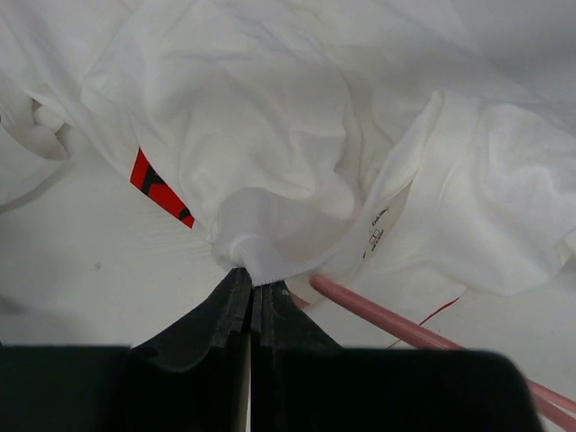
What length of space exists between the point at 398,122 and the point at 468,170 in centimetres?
8.5

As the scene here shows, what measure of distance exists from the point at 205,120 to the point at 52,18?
0.522 ft

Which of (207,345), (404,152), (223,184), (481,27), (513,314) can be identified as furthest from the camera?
(513,314)

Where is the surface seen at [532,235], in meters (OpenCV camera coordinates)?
(0.157, 0.013, 0.261)

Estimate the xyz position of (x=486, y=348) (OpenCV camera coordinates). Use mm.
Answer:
(174, 116, 349)

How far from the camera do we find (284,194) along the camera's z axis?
282 mm

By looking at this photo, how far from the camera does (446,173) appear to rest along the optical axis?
258 millimetres

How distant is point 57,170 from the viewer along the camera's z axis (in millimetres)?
335

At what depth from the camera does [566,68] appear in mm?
315

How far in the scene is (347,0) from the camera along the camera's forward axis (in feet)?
1.018

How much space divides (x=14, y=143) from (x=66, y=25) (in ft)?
0.345

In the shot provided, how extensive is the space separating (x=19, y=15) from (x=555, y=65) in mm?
422

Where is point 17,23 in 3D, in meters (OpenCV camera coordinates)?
(-0.219, -0.156, 0.316)

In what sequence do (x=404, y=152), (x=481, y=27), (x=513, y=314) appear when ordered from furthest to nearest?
(x=513, y=314) → (x=481, y=27) → (x=404, y=152)

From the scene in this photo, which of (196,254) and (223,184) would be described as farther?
(196,254)

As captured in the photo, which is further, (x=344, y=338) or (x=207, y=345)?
(x=344, y=338)

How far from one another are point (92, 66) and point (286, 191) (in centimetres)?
17.3

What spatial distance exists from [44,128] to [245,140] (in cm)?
17.0

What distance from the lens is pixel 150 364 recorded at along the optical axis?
0.109ft

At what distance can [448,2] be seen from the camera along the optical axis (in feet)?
1.016

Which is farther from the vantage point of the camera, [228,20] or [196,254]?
[196,254]

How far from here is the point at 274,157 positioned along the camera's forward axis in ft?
0.936

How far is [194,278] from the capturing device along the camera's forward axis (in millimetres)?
347
